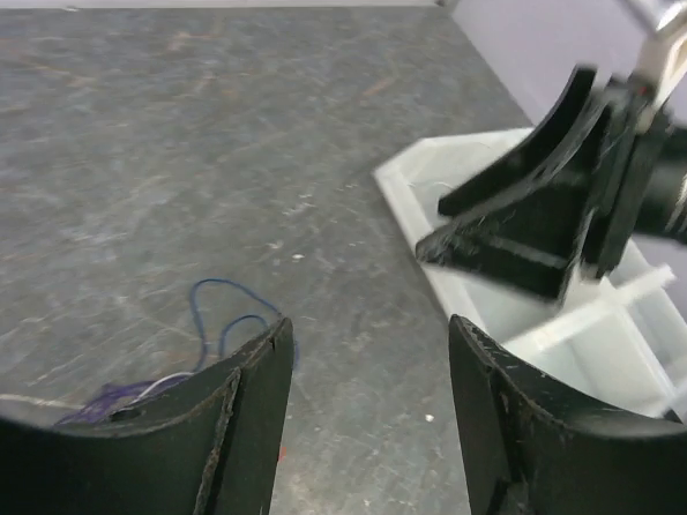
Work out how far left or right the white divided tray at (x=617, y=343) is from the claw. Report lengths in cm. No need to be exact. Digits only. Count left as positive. -27
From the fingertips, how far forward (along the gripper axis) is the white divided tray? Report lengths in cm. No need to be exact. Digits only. 18
